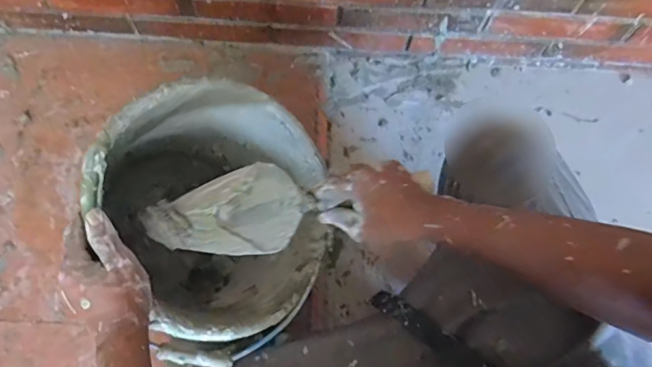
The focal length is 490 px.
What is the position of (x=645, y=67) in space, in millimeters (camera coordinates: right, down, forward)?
(566, -206, 868)

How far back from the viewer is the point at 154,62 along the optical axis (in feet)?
2.788

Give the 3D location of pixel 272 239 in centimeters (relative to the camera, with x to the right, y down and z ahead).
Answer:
(-5.5, 5.7, 49.8)

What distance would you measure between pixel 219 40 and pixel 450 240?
591 millimetres

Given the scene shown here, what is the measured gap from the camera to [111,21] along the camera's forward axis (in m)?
0.823

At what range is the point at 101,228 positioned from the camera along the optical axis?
462 mm

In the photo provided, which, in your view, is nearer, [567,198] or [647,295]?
[647,295]

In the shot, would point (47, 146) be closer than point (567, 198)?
No

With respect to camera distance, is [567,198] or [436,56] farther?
[436,56]

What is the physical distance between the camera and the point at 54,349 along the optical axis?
0.690 meters

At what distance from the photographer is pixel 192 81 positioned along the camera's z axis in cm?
56.2

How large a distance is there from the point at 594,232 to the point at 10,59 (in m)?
0.916

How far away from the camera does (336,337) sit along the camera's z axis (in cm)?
55.4

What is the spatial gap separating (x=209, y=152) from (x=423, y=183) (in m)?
0.332

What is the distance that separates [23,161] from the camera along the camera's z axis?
2.526ft

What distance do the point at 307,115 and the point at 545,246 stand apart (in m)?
0.507

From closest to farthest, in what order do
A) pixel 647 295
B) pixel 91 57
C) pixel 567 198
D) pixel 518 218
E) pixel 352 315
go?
pixel 647 295, pixel 518 218, pixel 567 198, pixel 352 315, pixel 91 57

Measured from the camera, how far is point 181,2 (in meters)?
0.777

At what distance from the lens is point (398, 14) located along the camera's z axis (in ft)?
2.557

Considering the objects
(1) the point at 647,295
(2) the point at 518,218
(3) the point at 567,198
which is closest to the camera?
(1) the point at 647,295

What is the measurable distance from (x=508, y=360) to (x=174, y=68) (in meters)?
0.690

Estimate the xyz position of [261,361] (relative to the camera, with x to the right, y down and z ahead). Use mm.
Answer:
(-72, 199, 553)

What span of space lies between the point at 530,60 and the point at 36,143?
86.1cm
